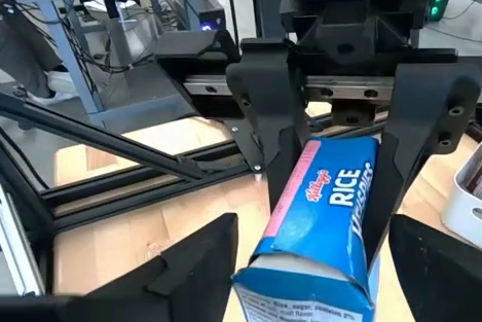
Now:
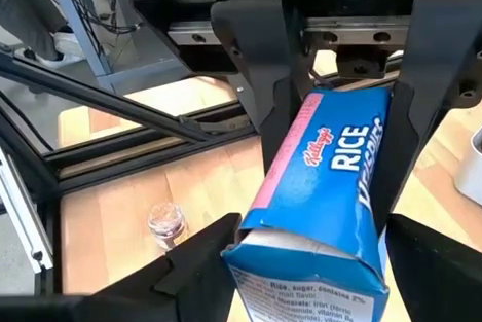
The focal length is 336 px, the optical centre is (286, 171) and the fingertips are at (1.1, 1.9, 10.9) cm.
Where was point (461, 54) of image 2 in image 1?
[436, 111]
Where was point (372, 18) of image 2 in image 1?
[362, 77]
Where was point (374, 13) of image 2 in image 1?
[364, 74]
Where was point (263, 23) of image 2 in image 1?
[272, 80]
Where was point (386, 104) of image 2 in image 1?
[375, 151]
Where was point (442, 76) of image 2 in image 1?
[422, 128]
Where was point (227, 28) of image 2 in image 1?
[240, 83]
